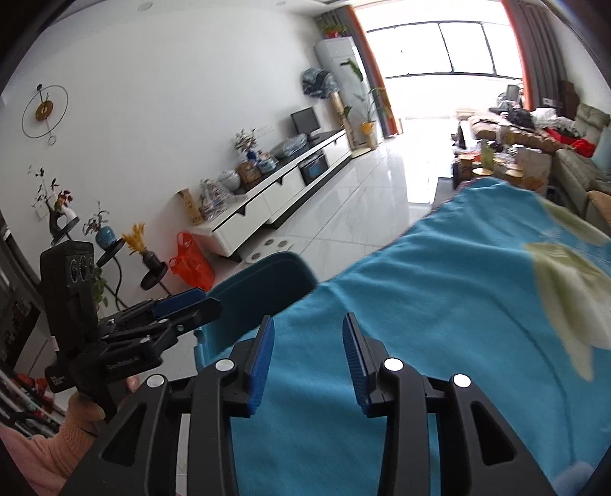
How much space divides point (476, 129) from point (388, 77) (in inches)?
116.44

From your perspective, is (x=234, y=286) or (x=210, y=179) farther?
(x=210, y=179)

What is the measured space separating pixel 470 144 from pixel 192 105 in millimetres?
2008

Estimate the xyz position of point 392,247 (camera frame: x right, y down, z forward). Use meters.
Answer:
(0.086, -0.017, 0.225)

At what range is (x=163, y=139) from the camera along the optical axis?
129.3 cm

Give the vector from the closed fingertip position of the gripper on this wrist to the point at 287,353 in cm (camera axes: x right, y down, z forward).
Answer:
(-1.6, 3.2, 4.2)

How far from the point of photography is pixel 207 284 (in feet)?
5.046

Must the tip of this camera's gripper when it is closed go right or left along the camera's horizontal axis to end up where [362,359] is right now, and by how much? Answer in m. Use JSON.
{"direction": "right", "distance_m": 0.019}

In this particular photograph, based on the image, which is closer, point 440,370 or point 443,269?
point 440,370

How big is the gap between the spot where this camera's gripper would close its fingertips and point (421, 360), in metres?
0.081

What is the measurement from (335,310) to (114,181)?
170.0cm

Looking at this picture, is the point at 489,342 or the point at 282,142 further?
the point at 282,142

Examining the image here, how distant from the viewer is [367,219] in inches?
61.96

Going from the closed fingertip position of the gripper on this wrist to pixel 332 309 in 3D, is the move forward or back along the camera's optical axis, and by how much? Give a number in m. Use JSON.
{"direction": "forward", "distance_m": 0.062}

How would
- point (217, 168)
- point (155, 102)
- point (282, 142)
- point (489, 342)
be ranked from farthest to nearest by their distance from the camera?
1. point (282, 142)
2. point (217, 168)
3. point (155, 102)
4. point (489, 342)

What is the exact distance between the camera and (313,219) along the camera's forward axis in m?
1.789

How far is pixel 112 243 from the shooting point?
95.0 centimetres

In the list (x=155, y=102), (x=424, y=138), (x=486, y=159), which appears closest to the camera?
(x=486, y=159)

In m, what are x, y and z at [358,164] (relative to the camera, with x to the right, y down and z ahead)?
(0.577, -1.139, 2.456)

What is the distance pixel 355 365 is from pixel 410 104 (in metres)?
4.842

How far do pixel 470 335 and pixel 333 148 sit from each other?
255.6 centimetres

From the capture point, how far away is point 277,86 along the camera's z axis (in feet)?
6.470

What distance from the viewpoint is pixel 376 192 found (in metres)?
1.831

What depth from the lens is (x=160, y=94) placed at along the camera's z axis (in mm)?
1151

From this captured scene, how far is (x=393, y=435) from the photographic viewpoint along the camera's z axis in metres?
0.047

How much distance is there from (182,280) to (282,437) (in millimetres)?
1742

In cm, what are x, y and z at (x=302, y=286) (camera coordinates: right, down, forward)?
(-0.7, 3.3, 34.3)
